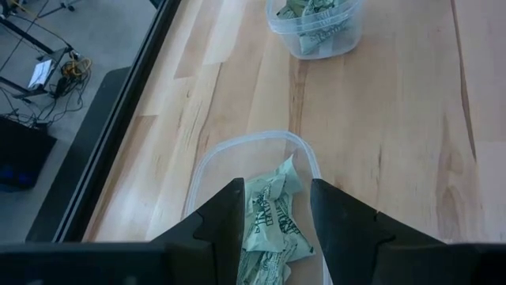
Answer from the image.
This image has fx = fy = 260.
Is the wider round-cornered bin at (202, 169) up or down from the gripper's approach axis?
down
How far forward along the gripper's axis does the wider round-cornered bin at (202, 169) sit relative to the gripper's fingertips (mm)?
135
